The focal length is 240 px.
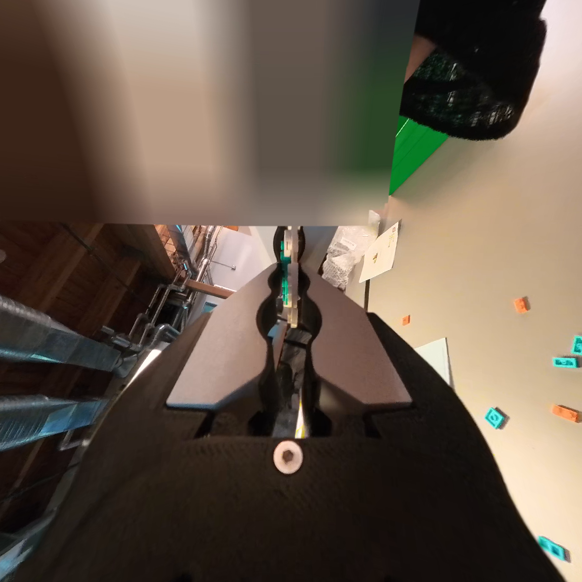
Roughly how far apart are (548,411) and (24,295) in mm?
3807

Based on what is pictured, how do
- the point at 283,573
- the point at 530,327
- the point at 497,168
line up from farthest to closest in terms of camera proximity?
the point at 497,168 > the point at 530,327 > the point at 283,573

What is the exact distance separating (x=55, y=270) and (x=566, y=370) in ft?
12.468

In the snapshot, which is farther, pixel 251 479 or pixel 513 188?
pixel 513 188

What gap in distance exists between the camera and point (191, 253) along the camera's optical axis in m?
4.997

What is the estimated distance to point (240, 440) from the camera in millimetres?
53

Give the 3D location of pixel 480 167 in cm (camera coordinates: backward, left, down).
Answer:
(-40.3, -31.3, -20.4)

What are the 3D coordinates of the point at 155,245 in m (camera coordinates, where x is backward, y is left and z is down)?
(-4.005, 2.225, -0.753)

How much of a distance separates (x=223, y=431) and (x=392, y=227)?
680 mm

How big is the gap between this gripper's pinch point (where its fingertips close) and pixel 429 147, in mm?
587

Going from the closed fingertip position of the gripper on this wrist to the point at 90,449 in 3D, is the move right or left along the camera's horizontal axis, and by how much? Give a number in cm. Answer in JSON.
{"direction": "left", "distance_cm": 4.5}

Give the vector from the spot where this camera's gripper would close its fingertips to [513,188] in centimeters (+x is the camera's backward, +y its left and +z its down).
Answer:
(-17.9, -30.1, -12.3)

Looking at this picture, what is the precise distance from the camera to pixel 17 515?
2.967 meters

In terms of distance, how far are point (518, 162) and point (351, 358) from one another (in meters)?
0.439

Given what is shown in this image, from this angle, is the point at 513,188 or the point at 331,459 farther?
the point at 513,188

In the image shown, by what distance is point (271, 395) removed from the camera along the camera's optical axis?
0.252 ft

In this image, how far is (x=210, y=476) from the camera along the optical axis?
47mm

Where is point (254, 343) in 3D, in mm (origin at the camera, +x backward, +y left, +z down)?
(-82, 12, 18)

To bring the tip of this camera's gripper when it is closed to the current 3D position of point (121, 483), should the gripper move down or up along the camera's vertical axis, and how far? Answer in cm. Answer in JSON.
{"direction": "down", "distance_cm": 5.4}

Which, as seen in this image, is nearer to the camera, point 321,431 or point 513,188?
point 321,431

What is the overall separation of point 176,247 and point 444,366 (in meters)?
5.104

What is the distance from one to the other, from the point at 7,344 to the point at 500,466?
3.051 metres

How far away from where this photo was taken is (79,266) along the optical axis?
327.6 cm

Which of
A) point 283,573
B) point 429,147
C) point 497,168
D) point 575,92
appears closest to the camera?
point 283,573

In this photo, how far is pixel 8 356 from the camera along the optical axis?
2.045 meters

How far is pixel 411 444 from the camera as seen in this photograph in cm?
5.6

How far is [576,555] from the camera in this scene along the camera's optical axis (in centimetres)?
18.6
